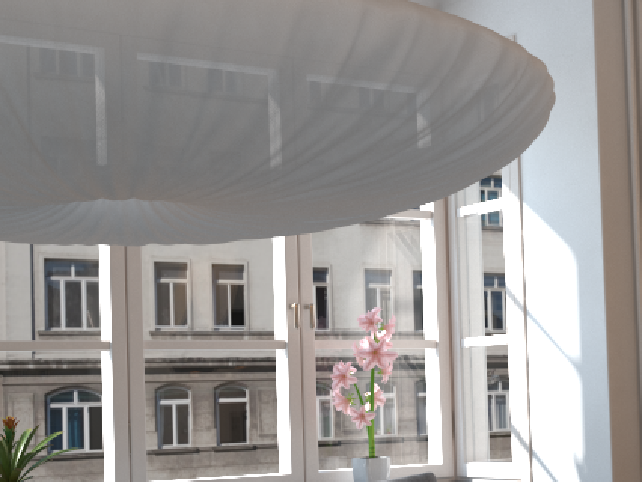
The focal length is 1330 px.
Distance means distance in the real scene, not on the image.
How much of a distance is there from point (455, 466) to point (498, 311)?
153 feet

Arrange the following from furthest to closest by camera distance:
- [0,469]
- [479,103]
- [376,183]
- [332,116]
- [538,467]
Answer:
[538,467] → [0,469] → [376,183] → [479,103] → [332,116]

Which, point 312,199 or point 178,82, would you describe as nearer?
point 178,82

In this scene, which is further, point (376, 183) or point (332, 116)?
point (376, 183)

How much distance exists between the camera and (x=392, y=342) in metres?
5.29

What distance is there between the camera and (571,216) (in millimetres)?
4793

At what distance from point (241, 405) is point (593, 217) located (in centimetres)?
4969

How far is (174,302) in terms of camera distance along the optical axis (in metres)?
54.5

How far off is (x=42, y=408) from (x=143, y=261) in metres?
7.09

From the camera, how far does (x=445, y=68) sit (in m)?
1.82

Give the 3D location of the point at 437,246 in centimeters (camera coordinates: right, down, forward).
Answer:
(48, 2, 544)

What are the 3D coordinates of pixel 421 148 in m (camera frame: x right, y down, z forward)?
(0.15, -0.14, 1.98)

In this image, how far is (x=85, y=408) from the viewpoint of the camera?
5372cm

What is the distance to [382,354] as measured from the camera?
4.93 metres

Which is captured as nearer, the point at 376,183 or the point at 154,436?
the point at 376,183

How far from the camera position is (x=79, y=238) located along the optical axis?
2.51 meters

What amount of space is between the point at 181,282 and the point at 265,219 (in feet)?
173

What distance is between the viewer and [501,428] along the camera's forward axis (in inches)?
1998

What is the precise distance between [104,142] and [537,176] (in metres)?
3.36

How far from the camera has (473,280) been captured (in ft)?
106

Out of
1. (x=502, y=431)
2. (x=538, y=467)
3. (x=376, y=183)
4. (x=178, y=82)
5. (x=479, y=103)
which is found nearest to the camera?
(x=178, y=82)

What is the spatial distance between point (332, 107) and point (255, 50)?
171 mm

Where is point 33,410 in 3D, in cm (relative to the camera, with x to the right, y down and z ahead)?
(-1132, 675, 5365)
